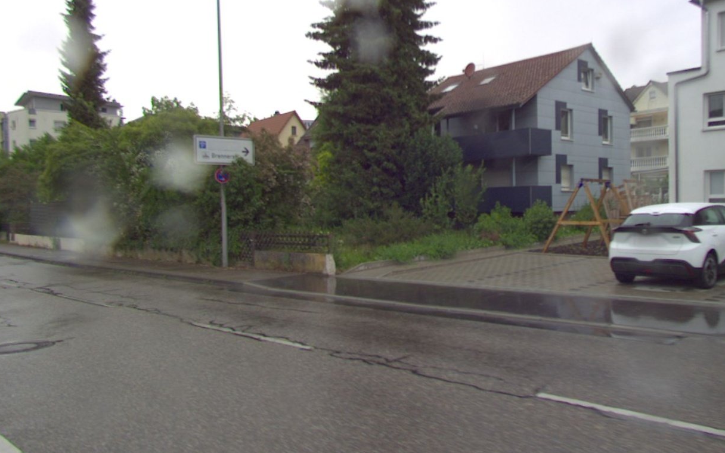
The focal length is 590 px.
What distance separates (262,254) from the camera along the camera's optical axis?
684 inches

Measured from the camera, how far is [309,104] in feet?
98.4

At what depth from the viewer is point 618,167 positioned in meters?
32.8

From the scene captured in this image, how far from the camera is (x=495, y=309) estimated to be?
9429 millimetres

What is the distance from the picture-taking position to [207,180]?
2027 cm

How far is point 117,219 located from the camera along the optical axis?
2477 cm

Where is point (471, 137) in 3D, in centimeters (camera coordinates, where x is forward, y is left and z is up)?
(2972, -553, 440)

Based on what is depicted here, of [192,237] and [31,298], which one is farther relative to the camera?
[192,237]

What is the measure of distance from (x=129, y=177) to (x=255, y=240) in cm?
848

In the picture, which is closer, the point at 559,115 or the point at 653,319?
the point at 653,319

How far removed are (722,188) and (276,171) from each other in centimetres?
1604

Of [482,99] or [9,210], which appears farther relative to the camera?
[9,210]

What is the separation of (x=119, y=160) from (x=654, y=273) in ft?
64.3

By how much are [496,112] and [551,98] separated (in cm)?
291

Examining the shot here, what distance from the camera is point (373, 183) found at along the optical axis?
23.6 meters

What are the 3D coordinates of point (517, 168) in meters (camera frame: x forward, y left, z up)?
(29.10, -7.78, 2.79)

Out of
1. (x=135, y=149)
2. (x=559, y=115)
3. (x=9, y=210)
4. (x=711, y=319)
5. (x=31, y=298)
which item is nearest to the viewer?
(x=711, y=319)

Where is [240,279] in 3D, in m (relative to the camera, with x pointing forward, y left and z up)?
(15.28, 2.99, -1.28)

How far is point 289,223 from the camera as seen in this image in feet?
66.9

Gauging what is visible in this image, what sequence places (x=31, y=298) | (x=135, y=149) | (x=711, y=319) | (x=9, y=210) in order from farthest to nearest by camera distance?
(x=9, y=210) → (x=135, y=149) → (x=31, y=298) → (x=711, y=319)

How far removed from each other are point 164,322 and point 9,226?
79.7ft

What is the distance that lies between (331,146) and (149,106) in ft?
121

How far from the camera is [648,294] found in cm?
1017
